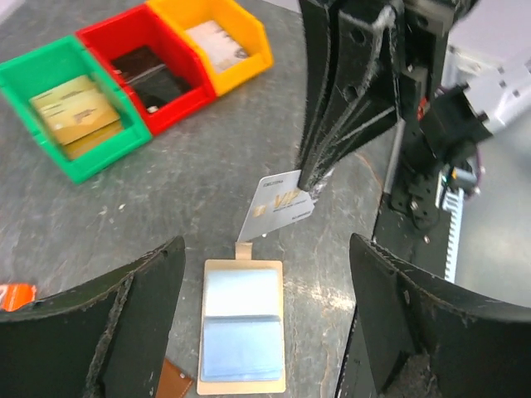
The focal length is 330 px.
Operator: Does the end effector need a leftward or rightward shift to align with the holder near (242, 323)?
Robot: Left.
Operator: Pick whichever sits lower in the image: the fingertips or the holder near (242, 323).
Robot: In the image, the holder near (242, 323) appears lower than the fingertips.
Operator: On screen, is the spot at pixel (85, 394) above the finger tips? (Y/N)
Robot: N.
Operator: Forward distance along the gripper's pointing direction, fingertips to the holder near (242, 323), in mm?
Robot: The holder near (242, 323) is 63 mm ahead.
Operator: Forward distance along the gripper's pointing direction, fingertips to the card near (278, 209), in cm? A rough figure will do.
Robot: 6 cm from the fingertips.
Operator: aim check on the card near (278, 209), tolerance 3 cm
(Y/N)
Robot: N
